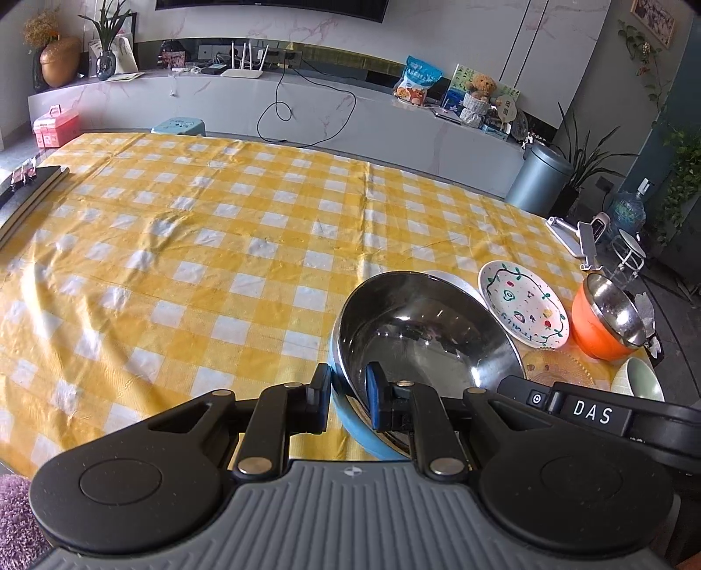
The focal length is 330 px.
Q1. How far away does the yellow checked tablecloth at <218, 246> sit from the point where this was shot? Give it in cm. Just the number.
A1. 33.4

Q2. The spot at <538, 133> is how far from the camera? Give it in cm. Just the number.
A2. 155.8

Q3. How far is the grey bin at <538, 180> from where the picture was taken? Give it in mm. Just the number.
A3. 1340

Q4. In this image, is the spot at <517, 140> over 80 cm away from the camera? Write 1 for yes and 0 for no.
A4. 1

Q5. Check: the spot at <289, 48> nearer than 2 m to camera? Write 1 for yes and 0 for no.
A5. 1

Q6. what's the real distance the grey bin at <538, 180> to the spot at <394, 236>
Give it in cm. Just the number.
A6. 134.5

